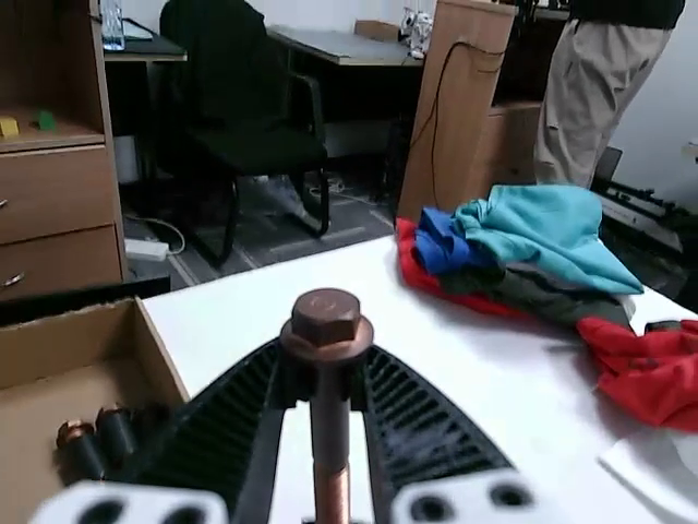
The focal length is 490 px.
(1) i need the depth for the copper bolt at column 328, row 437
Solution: 0.13 meters
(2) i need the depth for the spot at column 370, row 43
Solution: 2.33 meters
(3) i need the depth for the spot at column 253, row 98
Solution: 1.95 meters
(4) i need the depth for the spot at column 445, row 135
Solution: 1.97 meters
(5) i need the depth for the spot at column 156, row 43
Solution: 1.69 meters
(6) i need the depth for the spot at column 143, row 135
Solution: 2.04 meters
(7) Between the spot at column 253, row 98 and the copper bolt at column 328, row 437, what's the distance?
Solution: 1.98 meters
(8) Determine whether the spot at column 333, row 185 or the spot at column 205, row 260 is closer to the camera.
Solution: the spot at column 205, row 260
